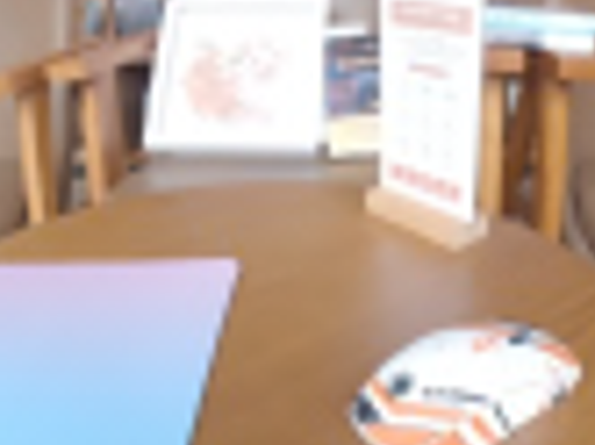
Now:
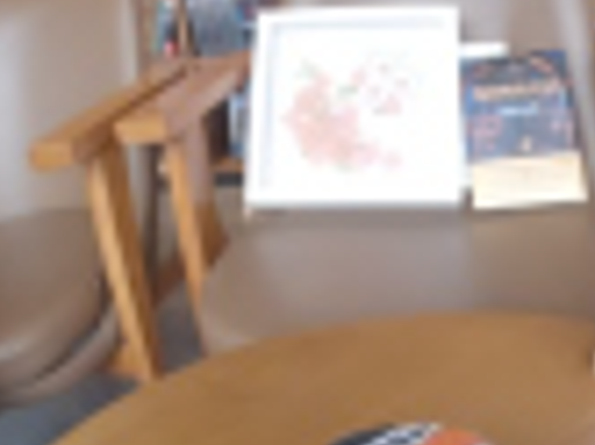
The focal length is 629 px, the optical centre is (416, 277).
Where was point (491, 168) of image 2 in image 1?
[344, 124]
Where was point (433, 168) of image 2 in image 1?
[297, 123]
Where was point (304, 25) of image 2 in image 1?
[203, 7]
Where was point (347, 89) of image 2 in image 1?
[234, 60]
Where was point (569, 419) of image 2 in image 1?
[339, 232]
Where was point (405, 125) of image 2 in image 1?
[277, 89]
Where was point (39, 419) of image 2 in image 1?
out of view
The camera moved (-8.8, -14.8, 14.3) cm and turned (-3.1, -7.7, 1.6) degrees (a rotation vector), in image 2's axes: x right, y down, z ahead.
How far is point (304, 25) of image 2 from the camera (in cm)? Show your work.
In image 1: (203, 7)
Lens distortion: too large to triangulate
Estimated depth ≈ 83.5 cm
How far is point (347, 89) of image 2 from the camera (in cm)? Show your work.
In image 1: (234, 60)
Lens distortion: too large to triangulate
Estimated depth ≈ 84.0 cm
